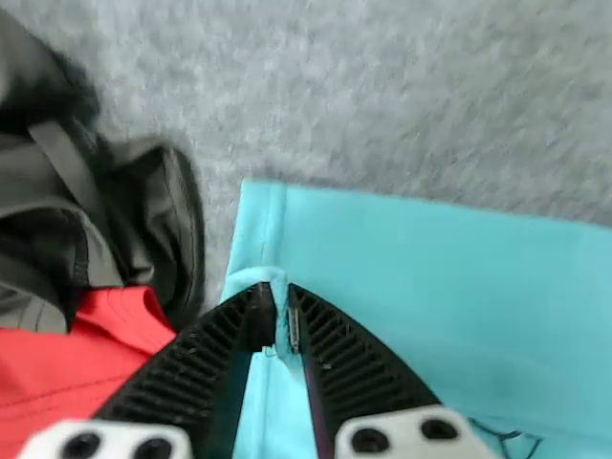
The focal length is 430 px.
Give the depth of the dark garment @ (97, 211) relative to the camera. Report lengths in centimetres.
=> Approximately 18.8 cm
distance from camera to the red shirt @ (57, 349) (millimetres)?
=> Approximately 210 mm
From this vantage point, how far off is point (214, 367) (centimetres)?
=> Approximately 9.3 cm
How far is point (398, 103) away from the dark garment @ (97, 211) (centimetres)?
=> Approximately 14.0 cm
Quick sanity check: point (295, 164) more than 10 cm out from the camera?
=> Yes
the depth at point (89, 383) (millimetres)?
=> Approximately 208 mm
